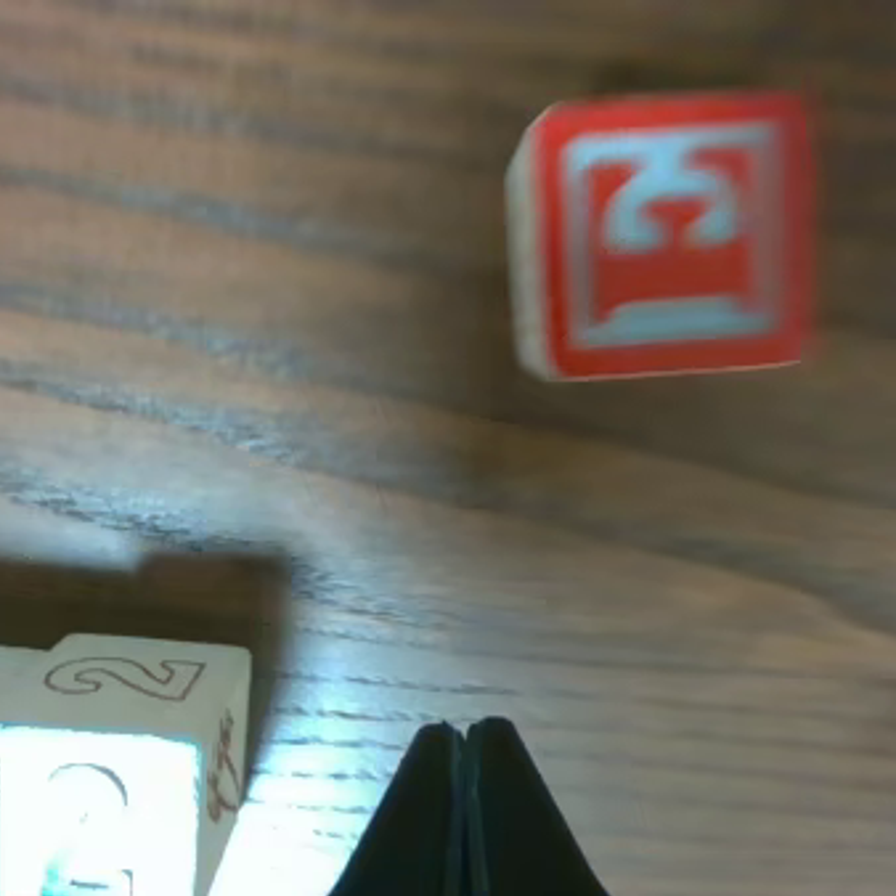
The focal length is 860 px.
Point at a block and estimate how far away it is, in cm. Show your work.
Position in the image: (658, 181)
Opposite edges: (656, 96), (668, 371)
Apparent size = √((668 - 656)² + (371 - 96)²) = 275 px
Physical size ≈ 3.0 cm
Distance from the camera = focal length · physical size / apparent size = 860 · 3.0 / 275 = 9.4 cm
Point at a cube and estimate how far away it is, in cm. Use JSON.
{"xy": [104, 756], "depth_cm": 10.5}
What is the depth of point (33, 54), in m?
0.119
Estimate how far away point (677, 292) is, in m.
0.096
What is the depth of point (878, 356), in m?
0.128
